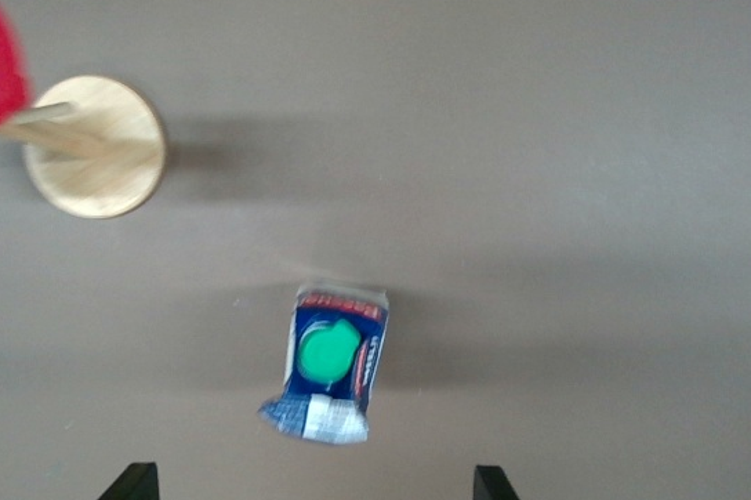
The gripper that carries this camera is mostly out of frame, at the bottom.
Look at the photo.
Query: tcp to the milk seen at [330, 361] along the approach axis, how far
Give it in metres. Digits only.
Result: 0.151
